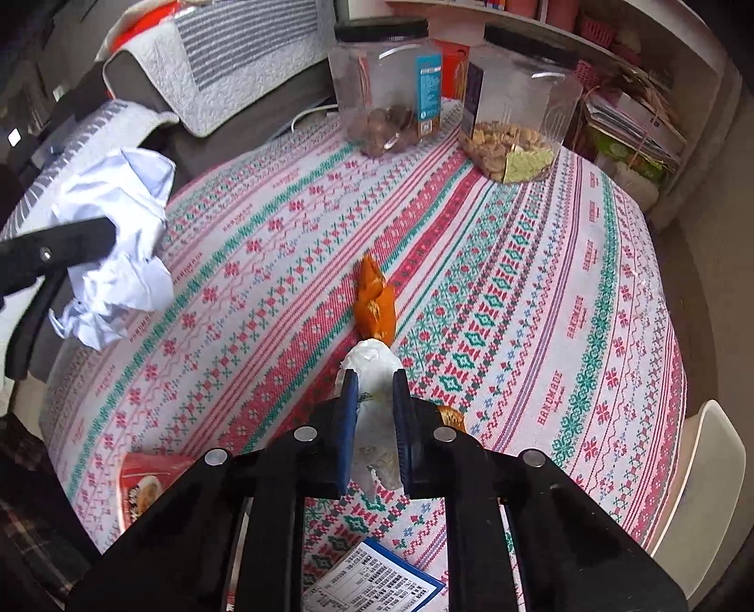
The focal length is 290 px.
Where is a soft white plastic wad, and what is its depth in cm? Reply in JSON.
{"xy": [372, 363], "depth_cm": 13.6}
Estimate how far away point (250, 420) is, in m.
0.170
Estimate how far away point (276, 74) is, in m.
0.575
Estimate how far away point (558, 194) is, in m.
0.261
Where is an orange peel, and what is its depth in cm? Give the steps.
Position in the image: (375, 304)
Edge pixels: (355, 300), (395, 300)
Apparent size = 395 - 355 = 40 px
Real size ≈ 2.7 cm
Depth = focal length * real size / apparent size = 290 * 2.7 / 40 = 19.6 cm
